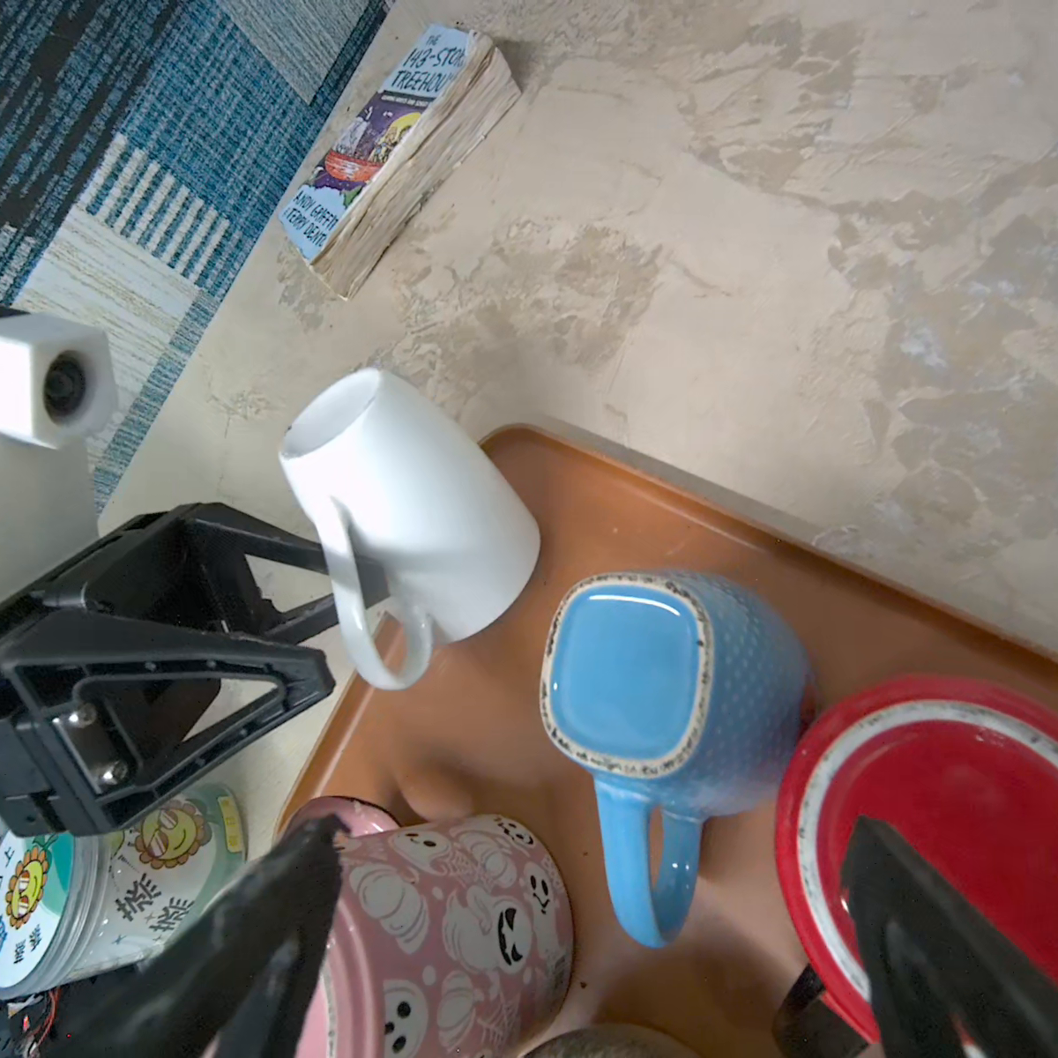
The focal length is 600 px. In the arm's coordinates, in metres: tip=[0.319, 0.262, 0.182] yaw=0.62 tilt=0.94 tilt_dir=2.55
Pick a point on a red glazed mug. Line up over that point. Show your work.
Red glazed mug: at (974, 853)
Where the gripper would land: (768, 813)
Error right in the image ≈ 0.060 m
Error up in the image ≈ -0.004 m
Image right, in the arm's axes = (cos(yaw), sin(yaw)) = (cos(0.62), sin(0.62)) = (0.814, 0.581)
Image up, in the arm's axes = (-sin(yaw), cos(yaw)) = (-0.581, 0.814)
Move = error right × image right + error up × image up = 0.060 × (0.814, 0.581) + (-0.004) × (-0.581, 0.814) = (0.051, 0.032) m
Goal = tip + move = (0.319, 0.262) + (0.051, 0.032) = (0.370, 0.294) m
Length of the move = √(0.051² + 0.032²) = 0.060 m
Lined up to begin with (within 0.02 m)? 0.060 ≥ 0.02, so no
